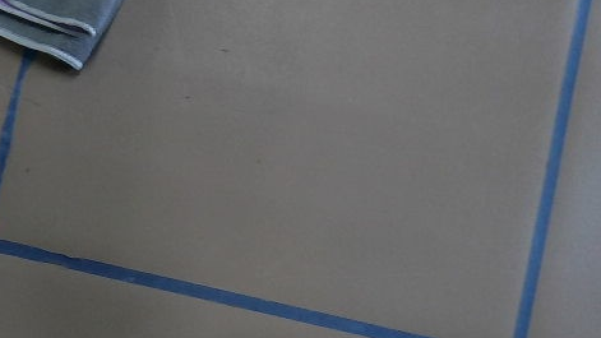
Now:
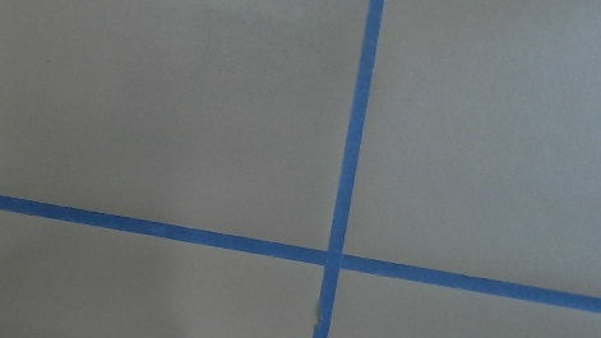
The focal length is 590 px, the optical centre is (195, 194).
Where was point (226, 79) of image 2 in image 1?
[423, 190]
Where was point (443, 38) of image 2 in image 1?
out of view
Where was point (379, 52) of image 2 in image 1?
[560, 174]
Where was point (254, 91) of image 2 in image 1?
[448, 202]
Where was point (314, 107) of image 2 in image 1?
[502, 221]
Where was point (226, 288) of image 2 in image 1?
out of view
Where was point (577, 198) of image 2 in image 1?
out of view
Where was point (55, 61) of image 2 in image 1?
[265, 162]
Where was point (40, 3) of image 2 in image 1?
[252, 105]
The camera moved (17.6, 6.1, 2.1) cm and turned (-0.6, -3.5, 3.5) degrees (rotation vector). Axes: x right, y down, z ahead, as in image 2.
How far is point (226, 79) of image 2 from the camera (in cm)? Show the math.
Match in image 1: (423, 190)
Lens distortion: small
Without the rotation = (423, 190) rotated by (0.6, 3.5, -3.5) degrees = (465, 168)
Disparity in x = 465 - 226 = 239 px
Pixels from centre = 465 - 195 = 270 px
Depth = (focal length * move right - pixels from centre * move ahead) / disparity = (590 * 17.6 - 270 * 2.1) / 239 = (10384 - 567) / 239 = 9817 / 239 = 41.1 cm
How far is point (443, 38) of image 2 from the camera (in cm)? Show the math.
Match in image 1: out of view, so can't triangulate
Depth by eye ≈ 41.0 cm
